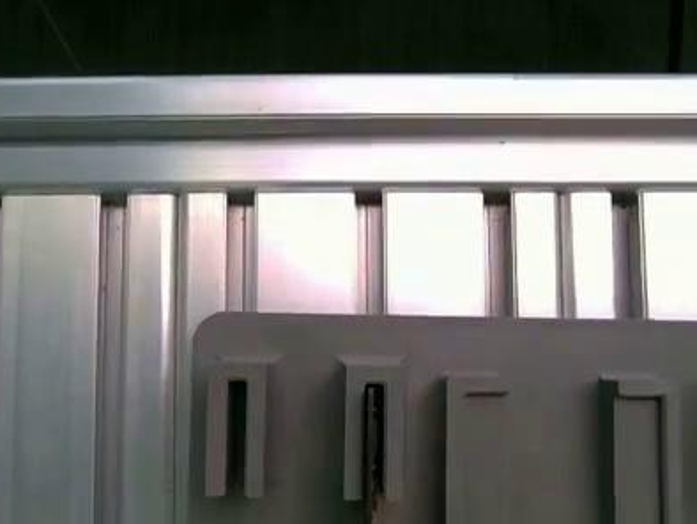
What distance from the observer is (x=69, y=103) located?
0.715 feet

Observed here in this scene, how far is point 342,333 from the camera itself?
0.675 feet

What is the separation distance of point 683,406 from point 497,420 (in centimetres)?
5.8

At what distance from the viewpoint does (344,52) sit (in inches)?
42.87

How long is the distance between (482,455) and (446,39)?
993 mm

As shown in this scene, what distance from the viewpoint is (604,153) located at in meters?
0.225

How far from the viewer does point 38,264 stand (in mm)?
212

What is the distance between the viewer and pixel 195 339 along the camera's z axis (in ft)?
0.669

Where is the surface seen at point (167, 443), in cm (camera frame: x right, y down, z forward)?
(-5.5, 5.5, 20.6)

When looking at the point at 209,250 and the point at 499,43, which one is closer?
the point at 209,250

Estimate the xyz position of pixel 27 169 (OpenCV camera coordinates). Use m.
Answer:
(-0.101, -0.029, 0.216)

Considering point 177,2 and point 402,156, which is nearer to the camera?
point 402,156

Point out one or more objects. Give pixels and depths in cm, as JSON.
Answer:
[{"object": "grey moulded holder", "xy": [556, 457], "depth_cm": 20.3}]

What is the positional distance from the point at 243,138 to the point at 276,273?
1.73 inches

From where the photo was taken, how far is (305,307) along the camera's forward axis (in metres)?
0.213

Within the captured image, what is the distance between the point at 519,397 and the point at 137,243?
0.408 feet

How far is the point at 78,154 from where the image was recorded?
217mm

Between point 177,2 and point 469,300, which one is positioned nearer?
point 469,300
